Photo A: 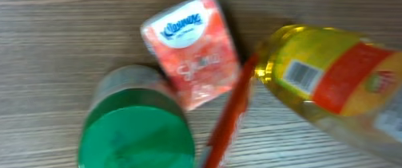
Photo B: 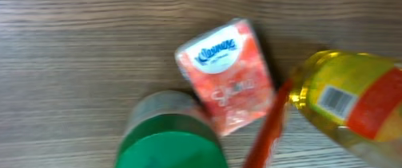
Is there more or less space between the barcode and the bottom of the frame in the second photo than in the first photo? less
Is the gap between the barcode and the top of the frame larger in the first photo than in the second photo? no
